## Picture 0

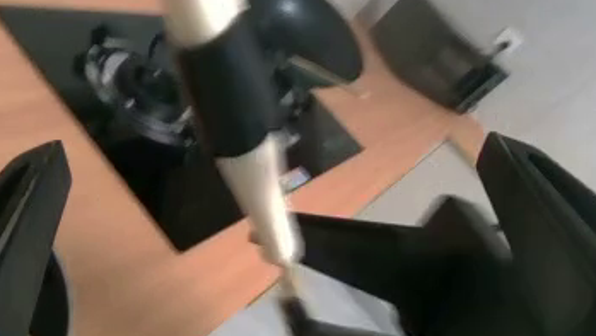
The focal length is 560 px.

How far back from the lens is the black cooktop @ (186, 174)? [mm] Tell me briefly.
773 mm.
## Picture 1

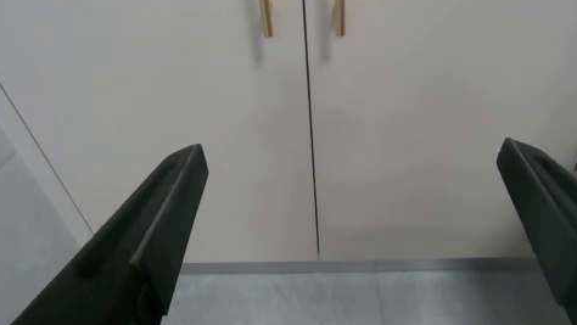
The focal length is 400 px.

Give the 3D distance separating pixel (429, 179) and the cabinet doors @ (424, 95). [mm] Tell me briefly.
I'd say 163 mm.
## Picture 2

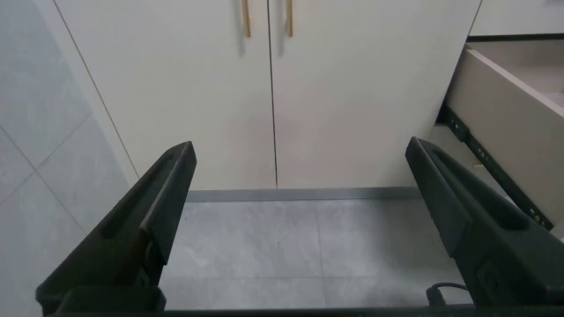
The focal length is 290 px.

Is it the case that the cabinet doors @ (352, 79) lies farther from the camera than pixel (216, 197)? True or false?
false
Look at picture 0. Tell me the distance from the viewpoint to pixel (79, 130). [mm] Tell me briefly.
It's roughly 664 mm from the lens.
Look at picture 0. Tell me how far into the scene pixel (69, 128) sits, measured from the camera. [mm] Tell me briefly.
That's 651 mm.
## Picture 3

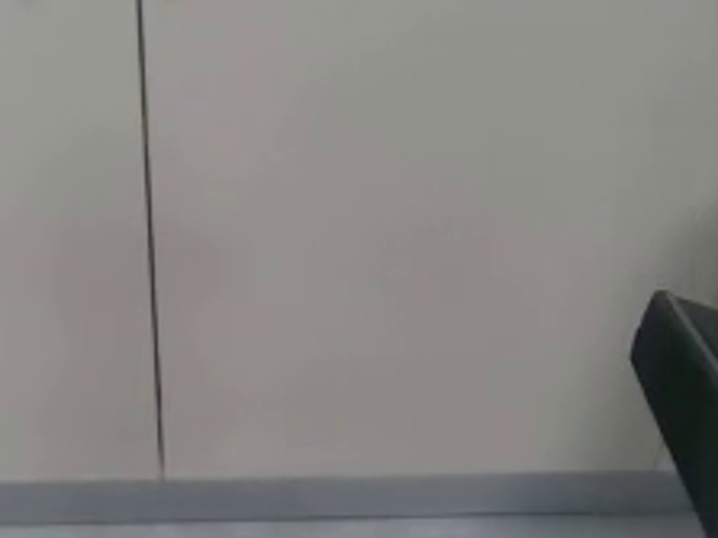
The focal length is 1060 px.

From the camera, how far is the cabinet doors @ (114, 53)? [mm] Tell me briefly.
Looks like 646 mm.
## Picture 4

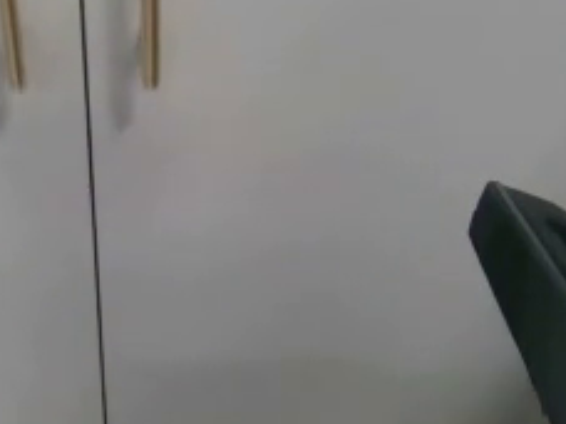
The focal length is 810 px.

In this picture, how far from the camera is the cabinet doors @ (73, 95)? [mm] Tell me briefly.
That's 515 mm.
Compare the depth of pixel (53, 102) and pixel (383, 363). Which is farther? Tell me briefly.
Pixel (383, 363) is more distant.
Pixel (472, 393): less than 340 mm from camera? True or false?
false
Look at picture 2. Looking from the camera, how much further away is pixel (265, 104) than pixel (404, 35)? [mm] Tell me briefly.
It's 105 mm farther away.
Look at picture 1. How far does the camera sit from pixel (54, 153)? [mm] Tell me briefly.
Looks like 620 mm.
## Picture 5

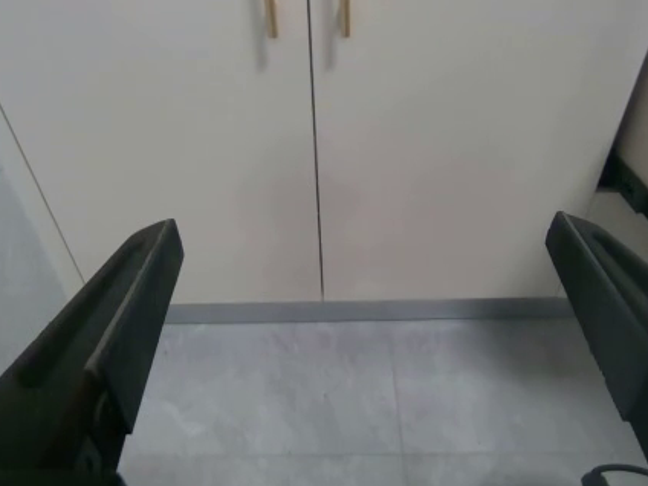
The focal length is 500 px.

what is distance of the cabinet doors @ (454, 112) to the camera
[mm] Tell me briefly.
Its depth is about 662 mm.
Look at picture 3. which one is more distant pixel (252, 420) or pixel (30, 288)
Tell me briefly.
Pixel (252, 420) is further away.
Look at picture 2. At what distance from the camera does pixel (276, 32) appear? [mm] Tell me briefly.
585 mm.
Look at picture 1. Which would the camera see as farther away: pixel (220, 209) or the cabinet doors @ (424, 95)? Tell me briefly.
Pixel (220, 209) is further away.
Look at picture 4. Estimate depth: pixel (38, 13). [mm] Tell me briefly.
It's roughly 474 mm from the lens.
